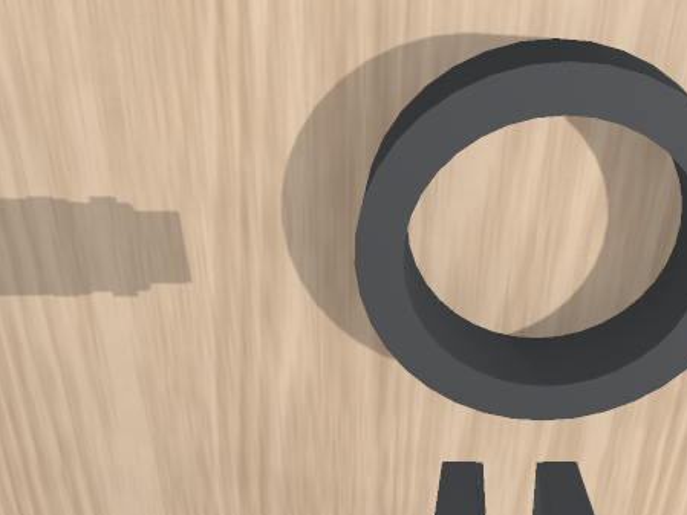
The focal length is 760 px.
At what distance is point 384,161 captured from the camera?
0.179 m

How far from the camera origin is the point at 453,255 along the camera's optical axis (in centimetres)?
21.5

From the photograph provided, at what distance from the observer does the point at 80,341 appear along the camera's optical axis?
0.797 feet

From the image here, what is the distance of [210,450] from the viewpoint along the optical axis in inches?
10.16

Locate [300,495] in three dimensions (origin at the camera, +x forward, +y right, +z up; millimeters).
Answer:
(264, -14, -82)

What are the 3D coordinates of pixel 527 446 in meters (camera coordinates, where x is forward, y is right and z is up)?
(0.244, 0.060, -0.062)

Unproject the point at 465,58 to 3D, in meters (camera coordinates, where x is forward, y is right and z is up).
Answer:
(0.189, 0.031, 0.049)

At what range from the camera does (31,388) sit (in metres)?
0.254

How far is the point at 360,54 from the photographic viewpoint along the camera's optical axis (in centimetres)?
19.2

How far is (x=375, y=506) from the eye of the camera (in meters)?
0.263

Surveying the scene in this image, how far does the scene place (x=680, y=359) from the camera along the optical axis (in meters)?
0.194

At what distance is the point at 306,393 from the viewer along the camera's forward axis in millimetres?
243
